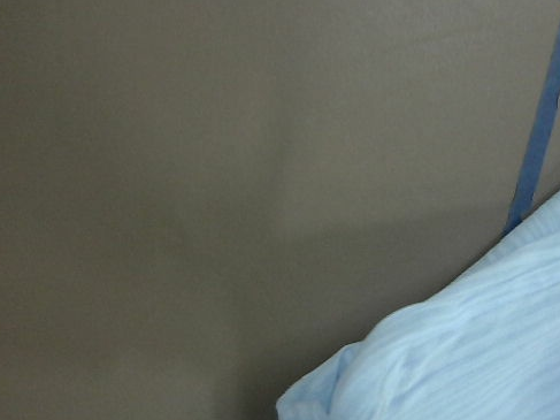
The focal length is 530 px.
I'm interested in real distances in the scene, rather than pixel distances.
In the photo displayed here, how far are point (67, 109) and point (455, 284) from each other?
149 millimetres

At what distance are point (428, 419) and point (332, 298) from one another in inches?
2.13

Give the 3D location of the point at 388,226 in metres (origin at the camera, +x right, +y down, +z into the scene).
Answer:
(0.042, 0.006, 0.207)

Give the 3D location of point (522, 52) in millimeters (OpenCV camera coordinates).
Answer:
(104, -67, 224)

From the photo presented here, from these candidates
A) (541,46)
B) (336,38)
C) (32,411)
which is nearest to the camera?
(32,411)

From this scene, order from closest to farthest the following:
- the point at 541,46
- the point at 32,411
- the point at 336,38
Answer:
the point at 32,411 → the point at 336,38 → the point at 541,46

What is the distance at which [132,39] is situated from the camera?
0.186 metres

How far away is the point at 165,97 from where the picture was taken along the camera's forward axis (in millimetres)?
188

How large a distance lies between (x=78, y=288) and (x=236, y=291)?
53 mm

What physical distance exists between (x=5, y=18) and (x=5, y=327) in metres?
0.100

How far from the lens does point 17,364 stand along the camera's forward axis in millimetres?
174

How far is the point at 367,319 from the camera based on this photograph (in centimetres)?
20.4

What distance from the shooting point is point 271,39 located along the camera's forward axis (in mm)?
198

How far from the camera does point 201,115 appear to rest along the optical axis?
191 mm

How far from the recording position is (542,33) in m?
0.227

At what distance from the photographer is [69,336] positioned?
17.8 cm

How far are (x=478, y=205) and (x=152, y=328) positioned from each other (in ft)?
0.446

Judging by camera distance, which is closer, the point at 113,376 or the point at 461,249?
the point at 113,376

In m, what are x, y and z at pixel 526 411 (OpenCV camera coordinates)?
(0.096, 0.079, 0.208)

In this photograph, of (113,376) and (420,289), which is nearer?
(113,376)

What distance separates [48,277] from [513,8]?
211 millimetres

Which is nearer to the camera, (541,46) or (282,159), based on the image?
(282,159)

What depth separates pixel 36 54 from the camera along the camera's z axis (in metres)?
0.178
